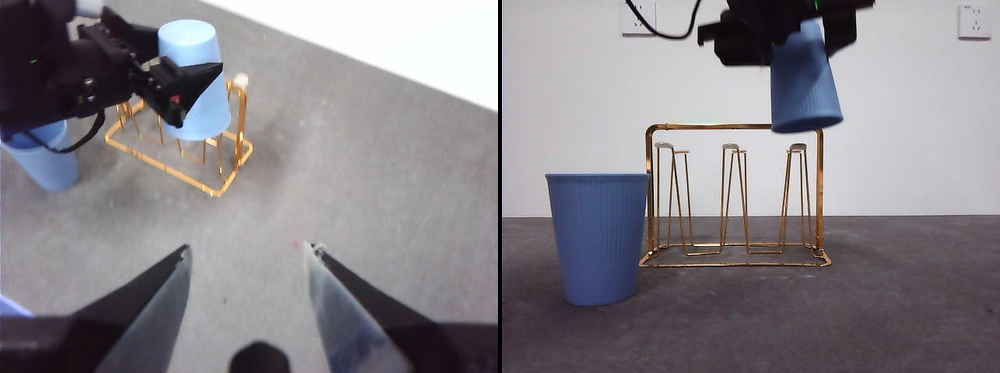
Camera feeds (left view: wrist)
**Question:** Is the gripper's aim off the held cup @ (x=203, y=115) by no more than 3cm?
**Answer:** no

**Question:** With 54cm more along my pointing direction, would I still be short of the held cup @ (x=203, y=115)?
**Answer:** no

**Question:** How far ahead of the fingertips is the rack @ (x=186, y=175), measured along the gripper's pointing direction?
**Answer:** 41.8cm

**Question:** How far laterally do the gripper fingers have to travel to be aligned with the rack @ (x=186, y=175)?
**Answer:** 10.9cm to the left

